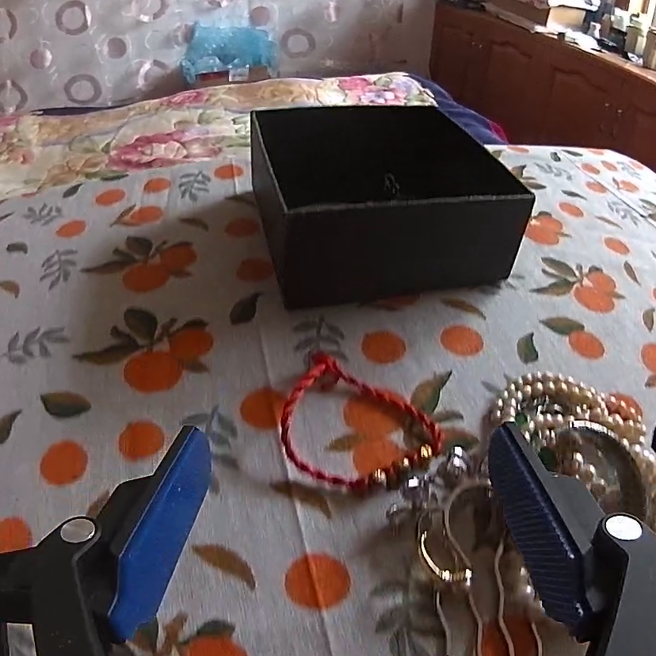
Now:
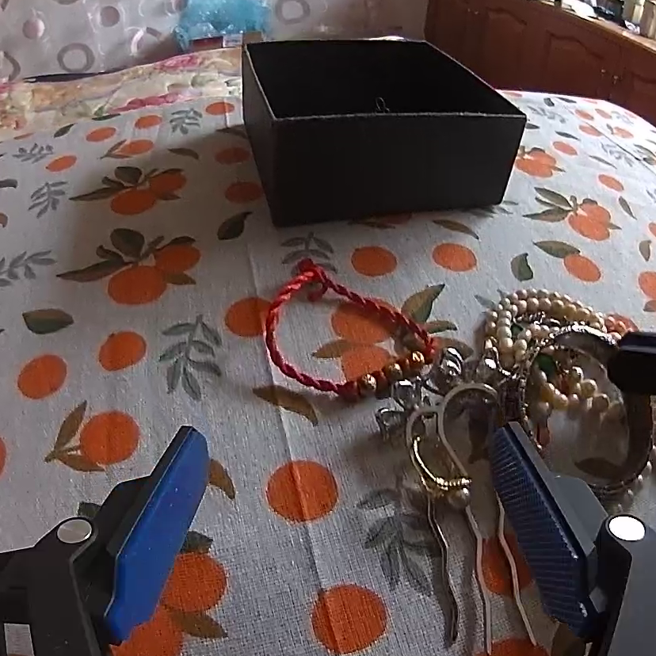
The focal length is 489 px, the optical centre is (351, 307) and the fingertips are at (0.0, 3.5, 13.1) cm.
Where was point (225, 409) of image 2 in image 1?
[243, 503]
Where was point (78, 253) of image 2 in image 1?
[92, 333]
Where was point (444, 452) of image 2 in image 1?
[450, 546]
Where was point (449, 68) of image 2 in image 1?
[457, 137]
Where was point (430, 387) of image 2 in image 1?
[437, 484]
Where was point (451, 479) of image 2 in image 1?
[455, 572]
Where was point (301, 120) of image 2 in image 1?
[312, 212]
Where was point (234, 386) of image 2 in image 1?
[251, 480]
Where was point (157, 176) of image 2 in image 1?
[167, 249]
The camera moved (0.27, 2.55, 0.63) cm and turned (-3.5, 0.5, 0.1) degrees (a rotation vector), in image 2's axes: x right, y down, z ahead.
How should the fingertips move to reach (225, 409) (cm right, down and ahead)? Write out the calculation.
Match in image 1: (243, 503)
Lens distortion: too large to triangulate
Depth by eye ≈ 15.8 cm
Right of the camera ≈ -4.2 cm
Down from the camera ≈ 3.4 cm
From the fingertips = (right, down, depth) − fingertips = (-4.2, 3.4, 15.8) − (0.0, 3.5, 13.1) = (-4.2, -0.1, 2.7) cm
Is that point where the fingertips would close? no
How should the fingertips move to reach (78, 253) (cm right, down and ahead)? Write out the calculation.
Match in image 1: (92, 333)
Lens distortion: too large to triangulate
Depth by eye ≈ 20.5 cm
Right of the camera ≈ -12.9 cm
Down from the camera ≈ -2.5 cm
From the fingertips = (right, down, depth) − fingertips = (-12.9, -2.5, 20.5) − (0.0, 3.5, 13.1) = (-12.9, -6.0, 7.4) cm
Is that point where the fingertips would close? no
